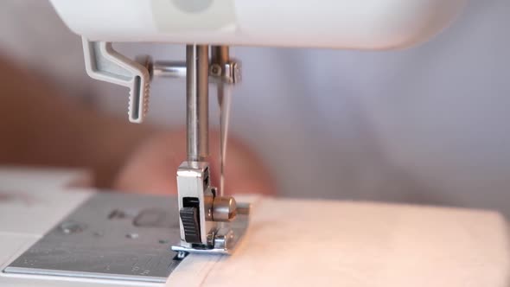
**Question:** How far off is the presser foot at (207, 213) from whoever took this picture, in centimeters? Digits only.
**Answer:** 35.1

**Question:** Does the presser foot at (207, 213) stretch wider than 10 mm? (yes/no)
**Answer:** Yes.

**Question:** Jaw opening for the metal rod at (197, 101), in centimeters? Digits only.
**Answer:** 0.7

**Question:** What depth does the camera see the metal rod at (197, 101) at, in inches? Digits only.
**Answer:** 13.6

